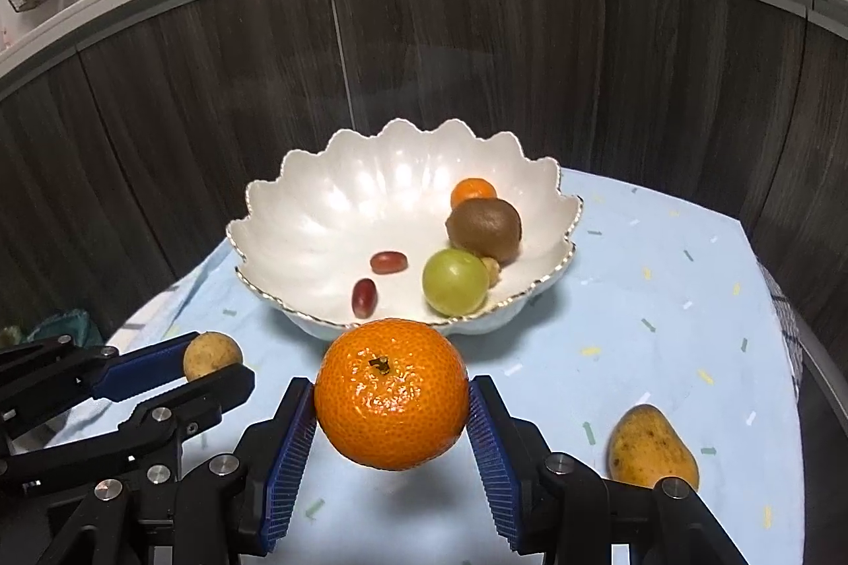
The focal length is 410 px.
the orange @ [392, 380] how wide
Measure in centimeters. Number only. 4.2
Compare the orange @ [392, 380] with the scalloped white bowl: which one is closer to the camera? orange
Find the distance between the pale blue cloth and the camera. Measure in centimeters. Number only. 27.9
